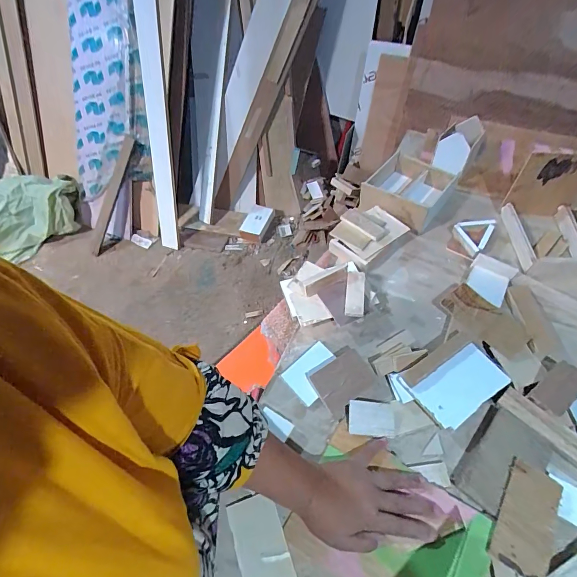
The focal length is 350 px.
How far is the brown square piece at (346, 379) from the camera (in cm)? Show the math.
Edge pixels: (320, 399), (368, 363)
Real size ~ 9.2 cm
Apparent size = sqrt((368 - 320)**2 + (399 - 363)**2) = 60 px
Distance = focal length * real size / apparent size = 350 * 9.2 / 60 = 53.7 cm
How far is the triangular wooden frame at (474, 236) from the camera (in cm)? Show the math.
Edge pixels: (452, 229), (495, 229)
Real size ~ 8.2 cm
Apparent size = 495 - 452 = 43 px
Distance = focal length * real size / apparent size = 350 * 8.2 / 43 = 66.7 cm
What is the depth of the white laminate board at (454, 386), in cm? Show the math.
Edge pixels: (422, 408), (486, 355)
Real size ~ 12.2 cm
Apparent size = sqrt((486 - 422)**2 + (408 - 355)**2) = 83 px
Distance = focal length * real size / apparent size = 350 * 12.2 / 83 = 51.4 cm
